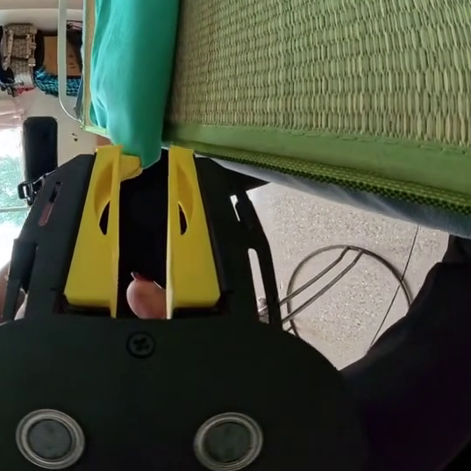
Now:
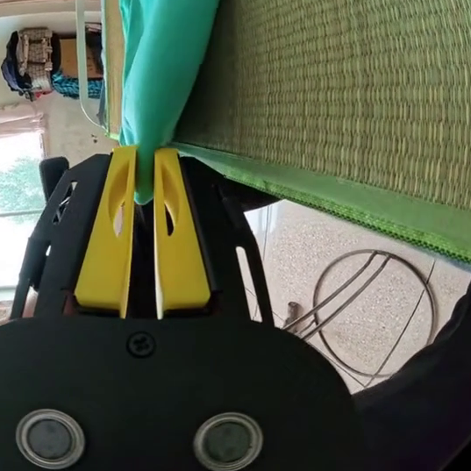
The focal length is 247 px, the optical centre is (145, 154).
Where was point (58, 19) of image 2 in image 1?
[43, 16]
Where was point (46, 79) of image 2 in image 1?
[28, 75]
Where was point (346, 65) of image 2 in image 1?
[271, 24]
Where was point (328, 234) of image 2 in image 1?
[300, 230]
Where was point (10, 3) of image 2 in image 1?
out of view
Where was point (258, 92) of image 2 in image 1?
[201, 63]
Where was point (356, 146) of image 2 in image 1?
[281, 95]
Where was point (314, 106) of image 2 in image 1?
[245, 66]
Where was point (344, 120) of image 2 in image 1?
[270, 74]
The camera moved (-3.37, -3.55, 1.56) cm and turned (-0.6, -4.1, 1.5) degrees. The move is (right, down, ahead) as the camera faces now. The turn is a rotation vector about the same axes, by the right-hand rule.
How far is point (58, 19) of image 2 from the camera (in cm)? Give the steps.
Same point in image 1: (43, 16)
Lens distortion: too large to triangulate
Depth by eye ≈ 216.4 cm
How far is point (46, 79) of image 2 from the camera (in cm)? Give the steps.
Same point in image 1: (28, 75)
Lens distortion: too large to triangulate
Depth by eye ≈ 238.2 cm
